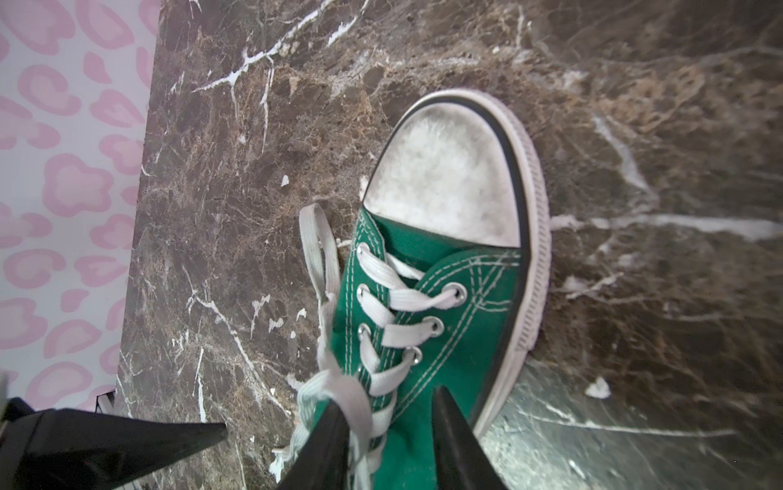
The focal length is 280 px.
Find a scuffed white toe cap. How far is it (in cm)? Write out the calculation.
Pixel: (441, 186)
Endpoints: (385, 151), (513, 187)
Size in pixels = sqrt((513 - 385)^2 + (187 - 151)^2) = 133 px
True size ≈ 5.5 cm
Distance from the camera = focal length * true size / size in pixels = 280 * 5.5 / 133 = 11.6 cm
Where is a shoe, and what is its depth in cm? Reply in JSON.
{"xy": [430, 317], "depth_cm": 11.3}
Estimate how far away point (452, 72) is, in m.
0.150
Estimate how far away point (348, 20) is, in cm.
19.4
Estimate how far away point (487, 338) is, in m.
0.107
